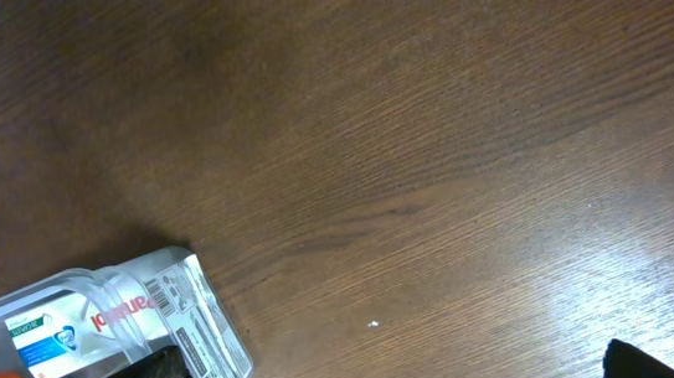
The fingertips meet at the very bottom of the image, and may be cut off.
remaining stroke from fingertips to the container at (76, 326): 0.137 m
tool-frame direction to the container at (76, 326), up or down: down
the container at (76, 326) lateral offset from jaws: 0.201 m left
